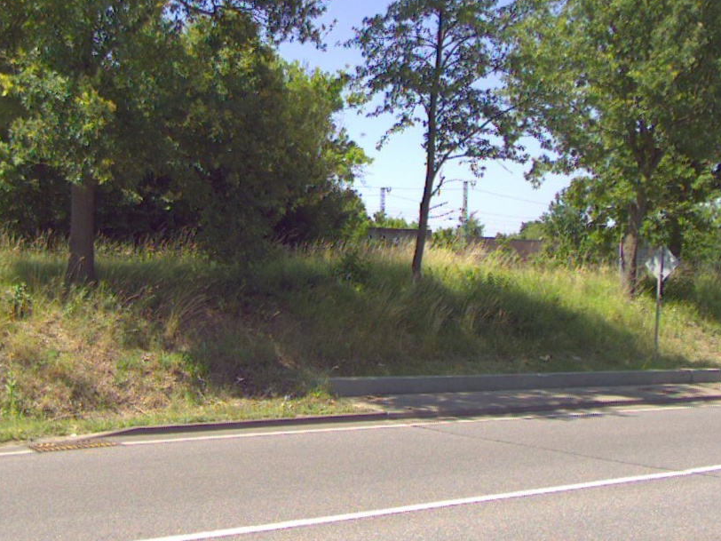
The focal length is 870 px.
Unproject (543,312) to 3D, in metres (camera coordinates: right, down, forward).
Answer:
(4.27, 1.01, 22.52)

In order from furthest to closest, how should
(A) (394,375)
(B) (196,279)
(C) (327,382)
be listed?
(B) (196,279)
(A) (394,375)
(C) (327,382)

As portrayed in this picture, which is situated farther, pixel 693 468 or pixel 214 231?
pixel 214 231

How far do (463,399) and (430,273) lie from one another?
20.6ft

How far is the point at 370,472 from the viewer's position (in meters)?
8.37

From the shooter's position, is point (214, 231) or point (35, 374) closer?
point (35, 374)

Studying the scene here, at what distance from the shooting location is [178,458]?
8.76 meters

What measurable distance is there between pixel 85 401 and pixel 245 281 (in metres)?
6.27

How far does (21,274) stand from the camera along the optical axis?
51.0 ft

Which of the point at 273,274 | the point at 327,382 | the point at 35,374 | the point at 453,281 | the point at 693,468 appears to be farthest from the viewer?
the point at 453,281

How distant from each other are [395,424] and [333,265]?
8.85 m

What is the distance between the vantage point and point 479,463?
9.41 meters

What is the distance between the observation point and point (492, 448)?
10382mm

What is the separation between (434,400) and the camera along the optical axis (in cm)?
1414

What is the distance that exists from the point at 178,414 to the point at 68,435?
161 centimetres

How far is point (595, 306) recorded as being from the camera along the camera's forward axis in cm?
2476

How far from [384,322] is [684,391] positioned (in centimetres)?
578

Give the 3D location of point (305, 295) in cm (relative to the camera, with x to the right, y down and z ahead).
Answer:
(-123, 51, 1930)

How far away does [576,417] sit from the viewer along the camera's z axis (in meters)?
13.8

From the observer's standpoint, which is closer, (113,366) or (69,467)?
(69,467)

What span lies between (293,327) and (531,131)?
7.02m

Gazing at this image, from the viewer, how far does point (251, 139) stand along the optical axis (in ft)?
49.4

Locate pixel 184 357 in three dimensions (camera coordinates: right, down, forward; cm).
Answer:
(-299, 142, 1466)
